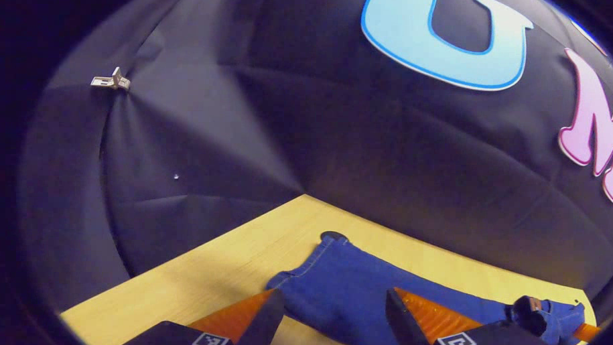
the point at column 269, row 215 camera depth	376mm
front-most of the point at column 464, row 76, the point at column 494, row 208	The point at column 464, row 76
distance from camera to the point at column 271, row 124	446mm
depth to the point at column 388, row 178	371mm
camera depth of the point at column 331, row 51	315mm
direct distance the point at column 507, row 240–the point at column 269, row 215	490mm
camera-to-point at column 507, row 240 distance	271mm
